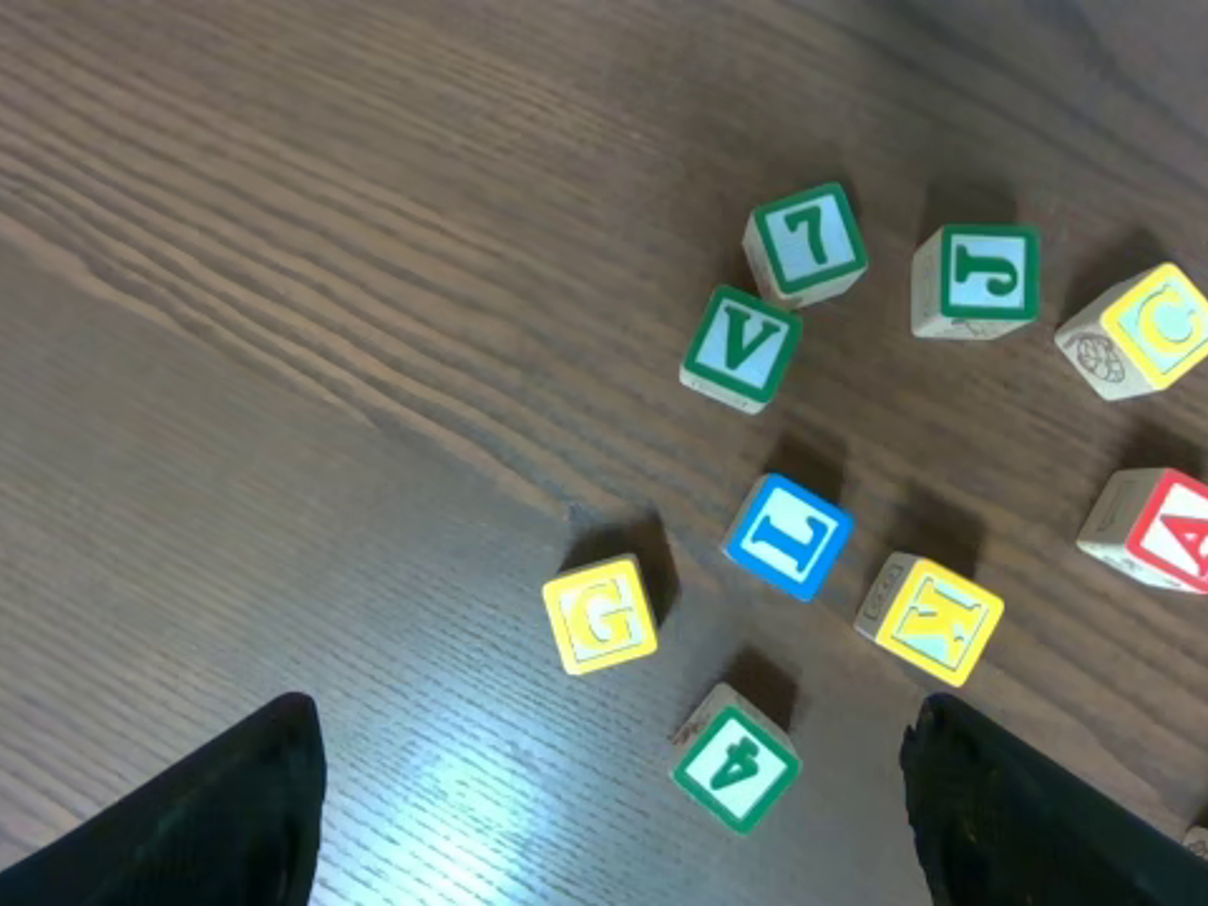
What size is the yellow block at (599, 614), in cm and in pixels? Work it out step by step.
True size ~ 3.1 cm
Endpoints: (586, 566), (614, 663)
Size in pixels = sqrt((614 - 586)**2 + (663 - 566)**2) = 101 px
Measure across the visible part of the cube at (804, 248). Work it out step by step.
True size ~ 3.3 cm
Endpoints: (787, 200), (822, 299)
Size in pixels = sqrt((822 - 787)**2 + (299 - 200)**2) = 105 px
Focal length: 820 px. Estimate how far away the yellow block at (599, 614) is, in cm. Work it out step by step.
Depth = focal length * true size / size in pixels = 820 * 3.1 / 101 = 25.2 cm
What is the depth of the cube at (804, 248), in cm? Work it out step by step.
Depth = focal length * true size / size in pixels = 820 * 3.3 / 105 = 25.8 cm
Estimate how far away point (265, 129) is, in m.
0.303
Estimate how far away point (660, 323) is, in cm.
29.0
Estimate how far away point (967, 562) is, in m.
0.278
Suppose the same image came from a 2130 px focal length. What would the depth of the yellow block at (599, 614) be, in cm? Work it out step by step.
Depth = focal length * true size / size in pixels = 2130 * 3.1 / 101 = 65.4 cm
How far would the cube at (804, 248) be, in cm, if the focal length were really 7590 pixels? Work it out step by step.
Depth = focal length * true size / size in pixels = 7590 * 3.3 / 105 = 238.5 cm
